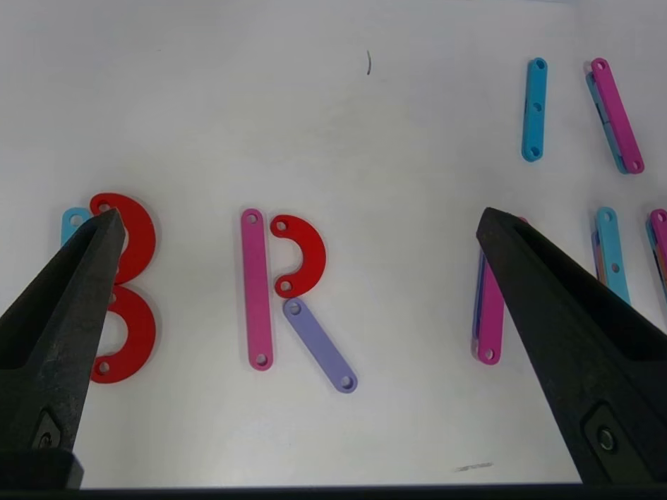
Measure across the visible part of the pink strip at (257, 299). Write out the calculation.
Actual size ≈ 13.0 cm
Edges: (251, 208), (262, 370)
Size in the image = sqrt((262 - 251)^2 + (370 - 208)^2) = 162 px
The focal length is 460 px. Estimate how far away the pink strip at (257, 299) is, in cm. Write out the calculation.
Distance from the camera = focal length * actual size / size in the image = 460 * 13.0 / 162 = 36.9 cm
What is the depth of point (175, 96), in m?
0.394
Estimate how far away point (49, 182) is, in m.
0.358
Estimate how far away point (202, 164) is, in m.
0.384
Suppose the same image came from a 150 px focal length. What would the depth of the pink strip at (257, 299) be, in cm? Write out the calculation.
Distance from the camera = focal length * actual size / size in the image = 150 * 13.0 / 162 = 12.0 cm
